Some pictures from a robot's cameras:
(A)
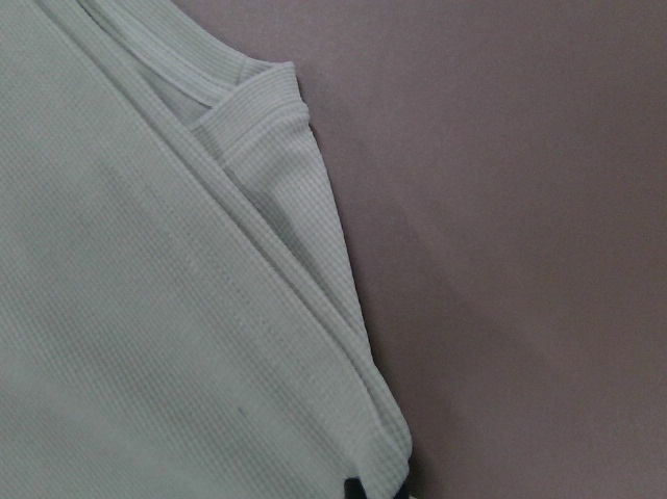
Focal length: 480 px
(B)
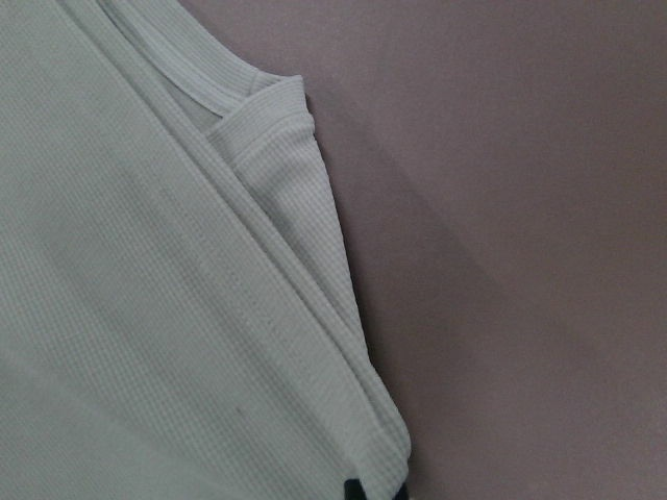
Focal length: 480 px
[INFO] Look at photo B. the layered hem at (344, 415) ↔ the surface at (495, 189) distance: 105 millimeters
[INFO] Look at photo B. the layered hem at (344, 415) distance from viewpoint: 163 millimeters
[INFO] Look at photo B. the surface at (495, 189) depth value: 193 millimeters
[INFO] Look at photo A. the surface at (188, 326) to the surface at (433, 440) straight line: 99 millimeters
